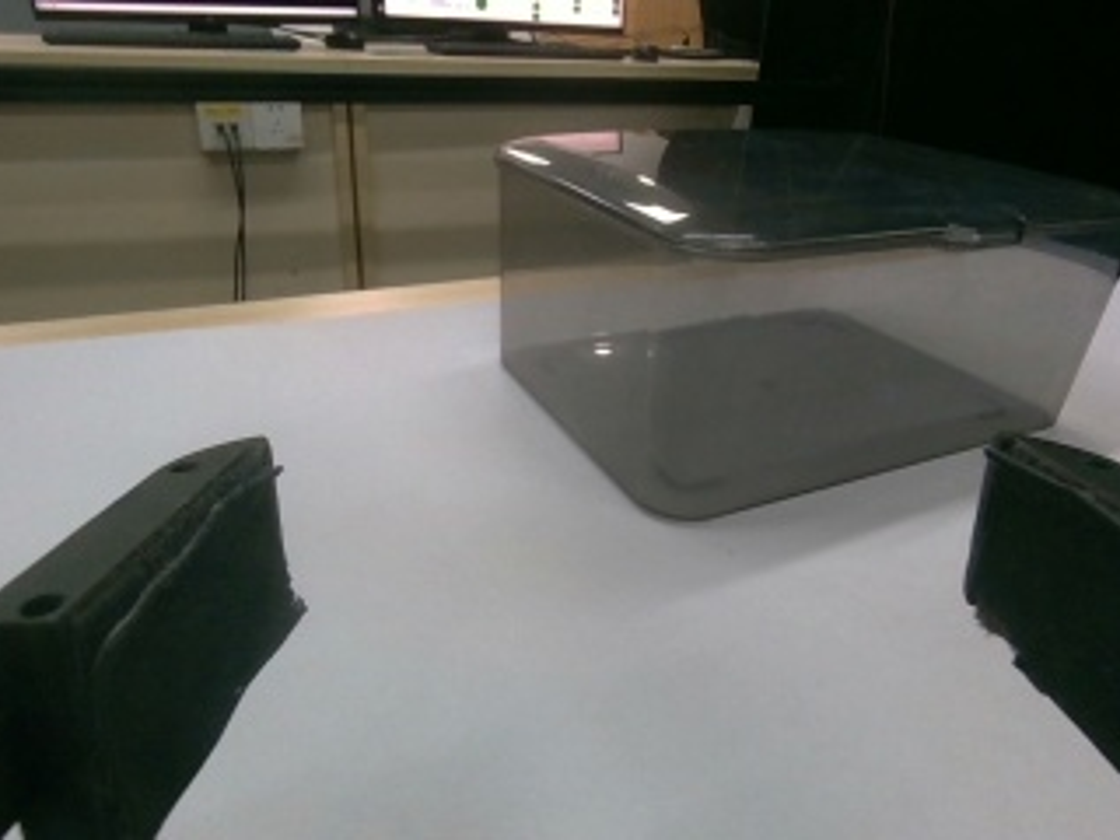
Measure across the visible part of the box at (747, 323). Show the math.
Physical span ≈ 25.5 cm
Opposite edges: (501, 328), (1099, 316)
Span in the image = sqrt((1099 - 501)^2 + (328 - 316)^2) = 598 px
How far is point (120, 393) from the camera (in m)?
0.325
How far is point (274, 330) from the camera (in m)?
0.395
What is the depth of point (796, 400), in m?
0.257
